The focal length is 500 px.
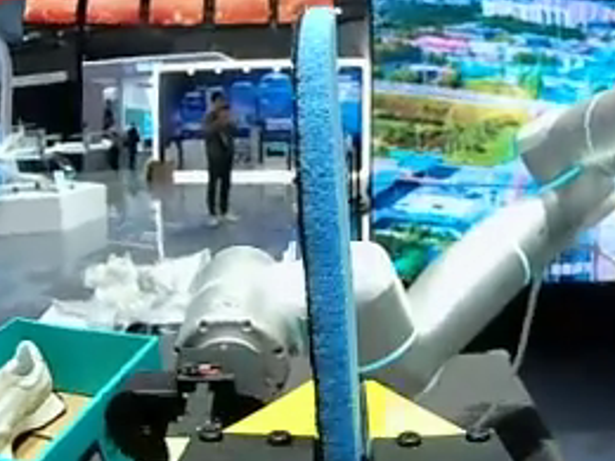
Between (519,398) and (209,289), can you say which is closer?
(209,289)

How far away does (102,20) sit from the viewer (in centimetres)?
626.5

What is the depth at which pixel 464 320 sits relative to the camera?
46.7 centimetres

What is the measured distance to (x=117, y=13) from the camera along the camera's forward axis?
20.541ft

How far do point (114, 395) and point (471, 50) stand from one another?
7.025ft

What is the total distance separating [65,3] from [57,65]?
90.7cm

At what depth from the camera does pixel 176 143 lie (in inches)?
265.28

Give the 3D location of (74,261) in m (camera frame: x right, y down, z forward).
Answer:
(-2.023, 0.283, 4.009)

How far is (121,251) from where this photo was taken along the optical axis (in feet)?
14.117

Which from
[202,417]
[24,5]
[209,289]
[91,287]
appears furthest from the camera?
[24,5]

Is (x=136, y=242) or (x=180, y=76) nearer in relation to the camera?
(x=136, y=242)

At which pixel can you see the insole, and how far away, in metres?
[327, 178], 0.086 metres

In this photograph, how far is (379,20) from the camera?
2.089m

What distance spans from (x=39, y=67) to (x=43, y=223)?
10.456 feet

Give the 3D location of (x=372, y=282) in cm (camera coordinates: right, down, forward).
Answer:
(5.6, 4.5, 43.3)

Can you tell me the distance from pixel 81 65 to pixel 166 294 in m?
4.707

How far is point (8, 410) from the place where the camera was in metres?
0.602

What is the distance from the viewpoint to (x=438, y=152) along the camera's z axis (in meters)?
2.198
